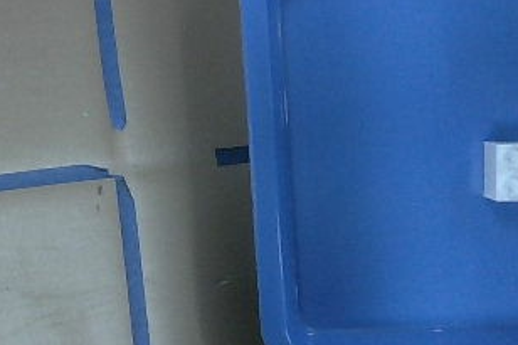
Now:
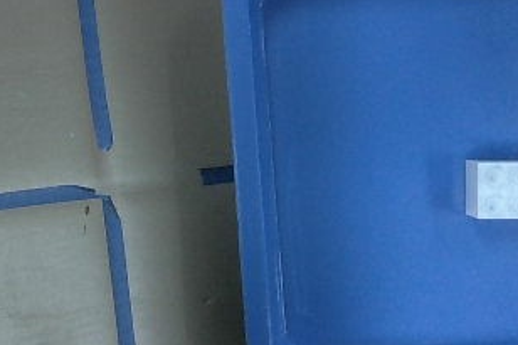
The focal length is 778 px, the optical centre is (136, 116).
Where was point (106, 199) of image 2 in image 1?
[120, 179]
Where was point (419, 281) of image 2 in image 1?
[436, 264]
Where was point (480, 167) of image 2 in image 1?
[498, 149]
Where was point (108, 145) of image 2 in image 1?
[122, 124]
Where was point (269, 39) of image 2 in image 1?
[286, 18]
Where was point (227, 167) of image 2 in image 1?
[243, 148]
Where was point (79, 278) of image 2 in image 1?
[92, 258]
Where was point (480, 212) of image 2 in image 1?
[498, 195]
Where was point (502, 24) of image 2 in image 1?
out of view
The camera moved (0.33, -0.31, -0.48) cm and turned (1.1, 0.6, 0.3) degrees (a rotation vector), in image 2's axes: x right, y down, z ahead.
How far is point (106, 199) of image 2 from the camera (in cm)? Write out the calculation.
Match in image 1: (120, 179)
Lens distortion: small
Without the rotation = (120, 179) rotated by (-1.1, -0.6, -0.3) degrees = (112, 194)
Parallax in x = 112 − 106 = 6 px, too small to triangulate
Depth by eye ≈ 47.2 cm
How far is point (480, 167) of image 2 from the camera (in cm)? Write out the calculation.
Match in image 1: (498, 149)
Lens distortion: small
Without the rotation = (498, 149) rotated by (-1.1, -0.6, -0.3) degrees = (489, 162)
Parallax in x = 489 − 480 = 9 px, too small to triangulate
Depth by eye ≈ 43.8 cm
